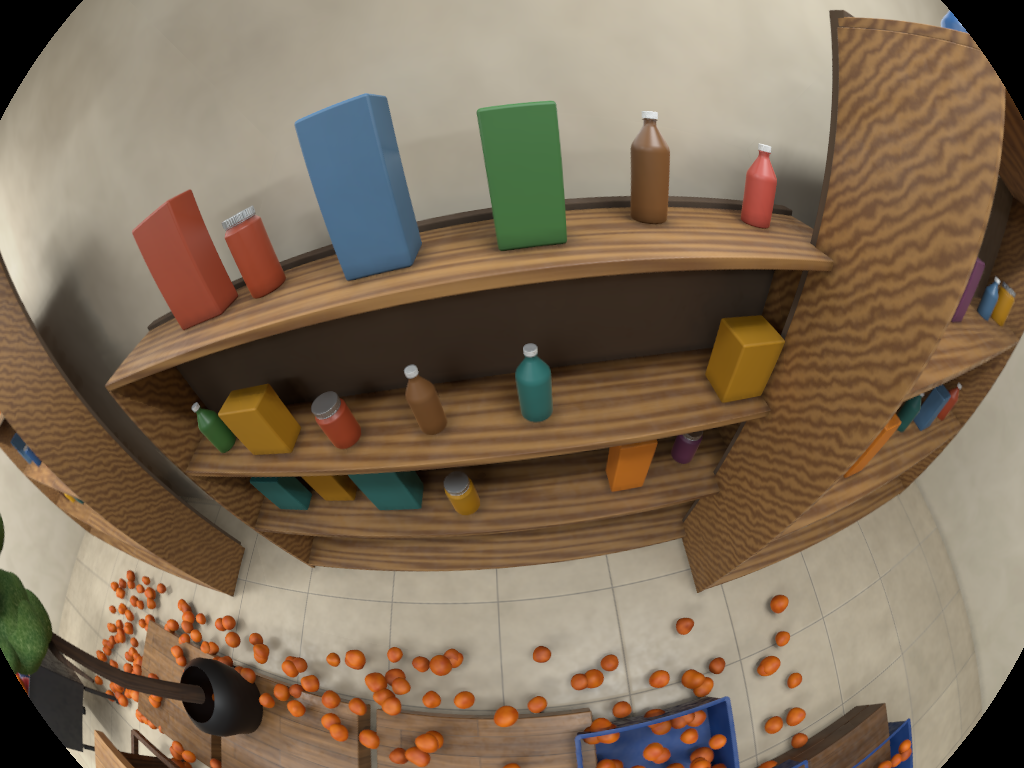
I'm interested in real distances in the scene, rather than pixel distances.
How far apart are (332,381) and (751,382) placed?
4.527 feet

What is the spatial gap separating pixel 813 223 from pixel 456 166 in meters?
1.335

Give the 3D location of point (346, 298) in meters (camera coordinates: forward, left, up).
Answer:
(0.581, 0.307, 0.159)

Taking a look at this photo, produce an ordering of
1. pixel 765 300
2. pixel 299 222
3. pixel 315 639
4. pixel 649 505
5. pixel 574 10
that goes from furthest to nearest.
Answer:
pixel 315 639
pixel 649 505
pixel 765 300
pixel 299 222
pixel 574 10

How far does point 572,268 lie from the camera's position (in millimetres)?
557

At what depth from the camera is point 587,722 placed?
3.148ft

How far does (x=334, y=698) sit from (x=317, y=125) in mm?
2142

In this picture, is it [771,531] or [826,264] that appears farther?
[771,531]

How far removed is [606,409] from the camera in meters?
0.985

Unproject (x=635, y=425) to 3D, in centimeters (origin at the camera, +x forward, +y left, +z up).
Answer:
(92.8, -34.7, -11.6)

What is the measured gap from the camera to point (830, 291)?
1.839 feet

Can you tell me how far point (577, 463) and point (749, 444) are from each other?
0.720 meters

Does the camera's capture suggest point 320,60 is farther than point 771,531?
No

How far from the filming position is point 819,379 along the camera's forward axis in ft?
2.125

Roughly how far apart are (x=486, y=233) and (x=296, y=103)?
2.321 ft

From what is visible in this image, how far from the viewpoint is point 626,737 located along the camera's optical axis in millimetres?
935

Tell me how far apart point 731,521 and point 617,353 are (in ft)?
2.787

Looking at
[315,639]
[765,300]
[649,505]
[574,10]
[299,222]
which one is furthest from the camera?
[315,639]

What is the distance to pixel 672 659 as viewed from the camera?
3.909 feet

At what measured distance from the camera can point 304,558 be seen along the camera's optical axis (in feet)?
5.467

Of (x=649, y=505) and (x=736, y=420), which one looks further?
(x=649, y=505)

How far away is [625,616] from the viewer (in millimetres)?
1412

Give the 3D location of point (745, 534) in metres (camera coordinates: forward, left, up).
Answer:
(1.023, -0.885, -0.571)
